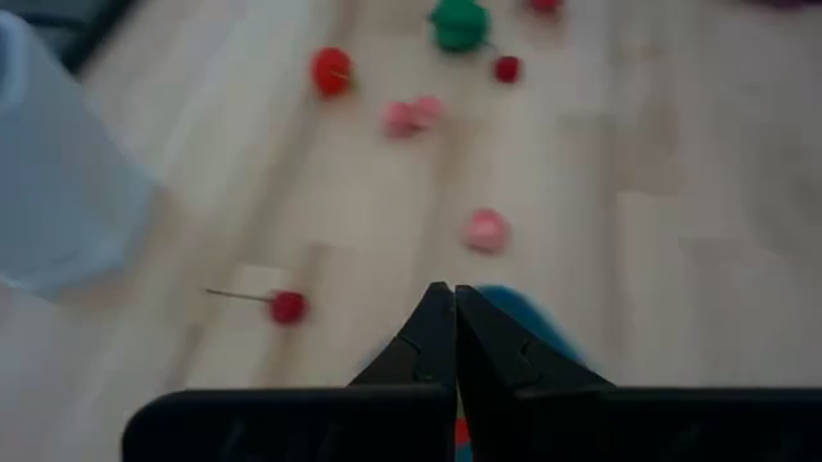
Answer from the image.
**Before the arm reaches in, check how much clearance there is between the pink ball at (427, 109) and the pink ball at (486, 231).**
9.3 cm.

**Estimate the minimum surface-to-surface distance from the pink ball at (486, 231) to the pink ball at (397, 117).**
9.7 cm.

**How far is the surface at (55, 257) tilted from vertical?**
3°.

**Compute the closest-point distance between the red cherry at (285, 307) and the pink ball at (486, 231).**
11.9 cm.

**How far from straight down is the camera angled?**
29°.

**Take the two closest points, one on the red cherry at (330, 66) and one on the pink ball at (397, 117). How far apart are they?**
4.8 cm.

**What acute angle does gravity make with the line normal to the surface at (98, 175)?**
79°.

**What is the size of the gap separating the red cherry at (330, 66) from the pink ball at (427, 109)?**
7.0 cm.

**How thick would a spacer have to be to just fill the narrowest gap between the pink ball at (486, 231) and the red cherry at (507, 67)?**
14.4 cm.

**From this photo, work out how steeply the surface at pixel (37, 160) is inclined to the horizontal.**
84°.

